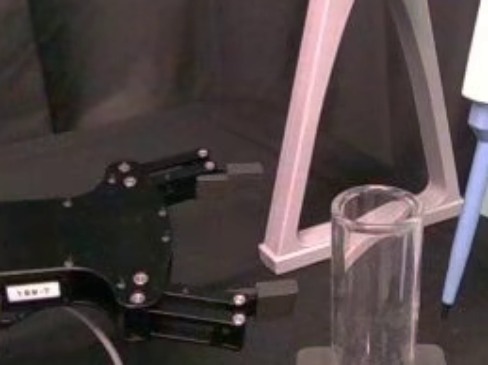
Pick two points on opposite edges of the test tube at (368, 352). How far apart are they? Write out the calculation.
Real size: about 1.5 cm
Edges: (334, 352), (413, 352)
Size in pixels = 413 - 334 = 79 px
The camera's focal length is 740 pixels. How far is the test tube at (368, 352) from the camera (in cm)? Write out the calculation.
Distance = focal length * real size / size in pixels = 740 * 1.5 / 79 = 14.1 cm
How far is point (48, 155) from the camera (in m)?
0.690
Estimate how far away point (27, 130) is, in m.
0.729
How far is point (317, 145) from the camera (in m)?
0.697
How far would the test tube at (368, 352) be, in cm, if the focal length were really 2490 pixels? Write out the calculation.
Distance = focal length * real size / size in pixels = 2490 * 1.5 / 79 = 47.3 cm
